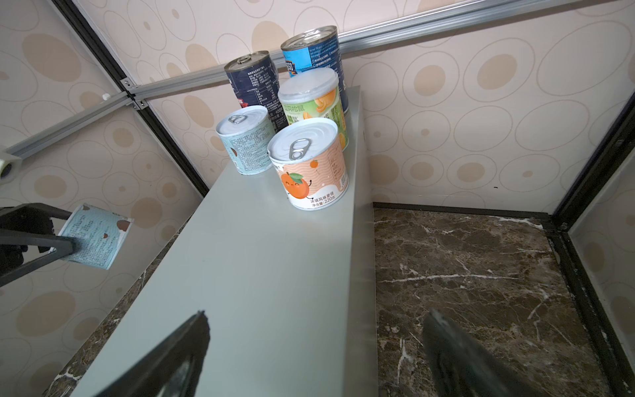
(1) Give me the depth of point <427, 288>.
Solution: Point <427, 288> sits about 487 mm away.
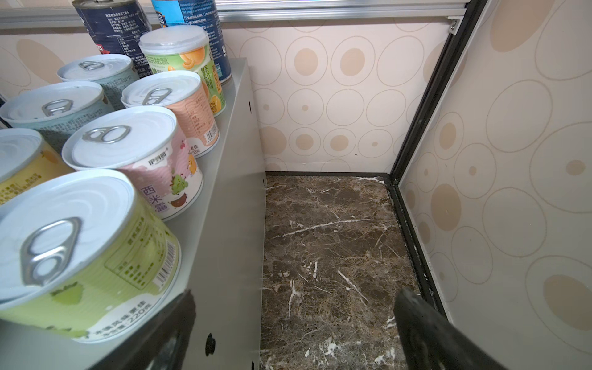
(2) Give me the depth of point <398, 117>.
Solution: Point <398, 117> sits about 590 mm away.
